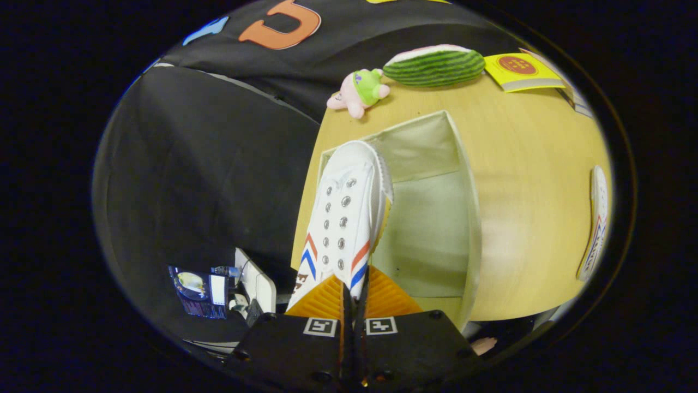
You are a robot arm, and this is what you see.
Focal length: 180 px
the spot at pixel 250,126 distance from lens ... 70.2 centimeters
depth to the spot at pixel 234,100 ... 56.1 centimeters
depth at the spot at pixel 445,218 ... 27.9 centimeters
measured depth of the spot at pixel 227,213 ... 79.1 centimeters
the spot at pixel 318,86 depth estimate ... 61.4 centimeters
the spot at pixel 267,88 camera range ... 59.1 centimeters
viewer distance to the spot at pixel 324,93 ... 66.5 centimeters
